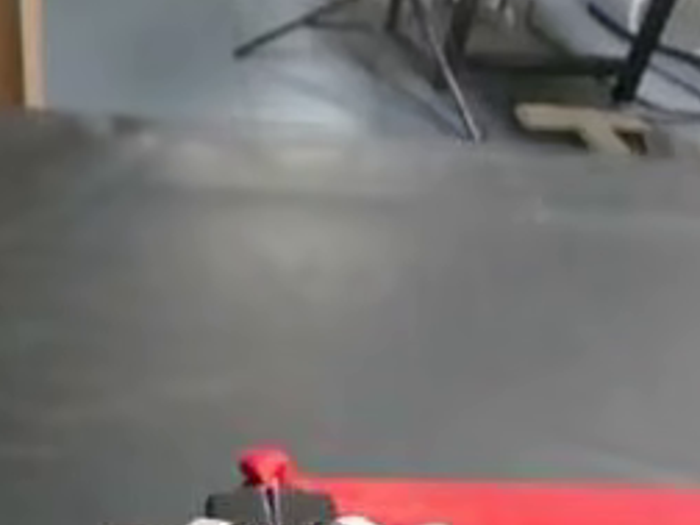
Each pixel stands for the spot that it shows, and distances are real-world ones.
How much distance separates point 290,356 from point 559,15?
280.2cm

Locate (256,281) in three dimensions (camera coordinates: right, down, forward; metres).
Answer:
(-0.033, 0.007, 0.313)

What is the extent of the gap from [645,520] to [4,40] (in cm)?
73.1

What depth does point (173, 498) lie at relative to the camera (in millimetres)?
236

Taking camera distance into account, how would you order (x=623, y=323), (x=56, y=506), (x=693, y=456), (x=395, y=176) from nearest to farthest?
(x=56, y=506) < (x=693, y=456) < (x=623, y=323) < (x=395, y=176)

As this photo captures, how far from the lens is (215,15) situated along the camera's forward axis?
247.9cm

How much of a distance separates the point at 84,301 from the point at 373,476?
0.352 feet

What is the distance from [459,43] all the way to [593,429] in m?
2.008

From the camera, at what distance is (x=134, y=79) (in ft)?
7.004

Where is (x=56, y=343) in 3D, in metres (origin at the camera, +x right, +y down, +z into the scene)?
(-0.090, 0.025, 0.270)

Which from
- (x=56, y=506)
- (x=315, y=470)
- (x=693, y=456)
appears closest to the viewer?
(x=56, y=506)

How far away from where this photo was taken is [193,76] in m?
2.192

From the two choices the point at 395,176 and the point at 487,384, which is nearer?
the point at 487,384

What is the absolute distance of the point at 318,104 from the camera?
7.150 feet

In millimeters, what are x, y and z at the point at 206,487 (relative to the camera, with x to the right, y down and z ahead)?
(-39, 60, 241)

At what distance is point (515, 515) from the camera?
27.0 centimetres

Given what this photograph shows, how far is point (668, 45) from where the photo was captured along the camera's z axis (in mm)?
2716

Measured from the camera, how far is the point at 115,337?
0.911 ft

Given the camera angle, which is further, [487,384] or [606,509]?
[487,384]

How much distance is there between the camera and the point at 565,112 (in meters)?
2.317

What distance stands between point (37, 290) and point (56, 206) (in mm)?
47

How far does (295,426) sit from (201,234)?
0.093 m

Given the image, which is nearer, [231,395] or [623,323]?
[231,395]
